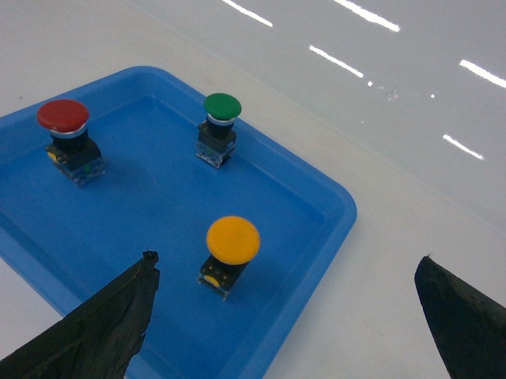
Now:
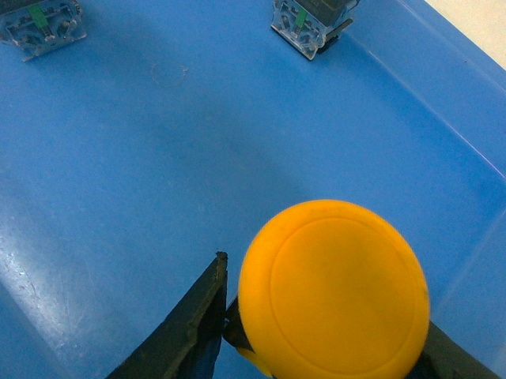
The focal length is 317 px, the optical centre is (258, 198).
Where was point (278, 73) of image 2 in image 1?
[202, 176]
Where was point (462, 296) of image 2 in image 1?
[301, 264]
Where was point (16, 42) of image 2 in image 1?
[76, 179]
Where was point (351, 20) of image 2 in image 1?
[234, 148]
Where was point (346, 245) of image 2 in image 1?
[219, 226]
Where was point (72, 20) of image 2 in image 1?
[100, 166]
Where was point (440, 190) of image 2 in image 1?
[290, 220]
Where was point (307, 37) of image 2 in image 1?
[213, 158]
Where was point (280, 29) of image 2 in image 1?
[200, 155]
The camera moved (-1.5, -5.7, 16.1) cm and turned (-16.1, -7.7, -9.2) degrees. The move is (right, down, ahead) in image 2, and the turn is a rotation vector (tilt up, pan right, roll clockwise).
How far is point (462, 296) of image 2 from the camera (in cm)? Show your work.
Same point in image 1: (301, 264)
Lens distortion: small
Without the rotation = (301, 264) rotated by (16.1, 7.7, 9.2) degrees = (340, 184)
Parallax in x = 340 - 462 = -122 px
Pixels from centre = 340 - 258 = 82 px
Depth = (focal length * move right - pixels from centre * move ahead) / parallax = (317 * (-1.5) - 82 * 16.1) / (-122) = (-475.5 - 1320.2) / (-122) = -1795.7 / (-122) = 14.7 cm
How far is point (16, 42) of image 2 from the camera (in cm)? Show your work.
Same point in image 1: (76, 179)
Lens distortion: small
Without the rotation = (76, 179) rotated by (16.1, 7.7, 9.2) degrees = (131, 64)
Parallax in x = 131 - 16 = 115 px
Pixels from centre = 131 - 258 = -127 px
Depth = (focal length * move right - pixels from centre * move ahead) / parallax = (317 * (-1.5) - (-127) * 16.1) / 115 = (-475.5 - (-2044.7)) / 115 = 1569.2 / 115 = 13.6 cm
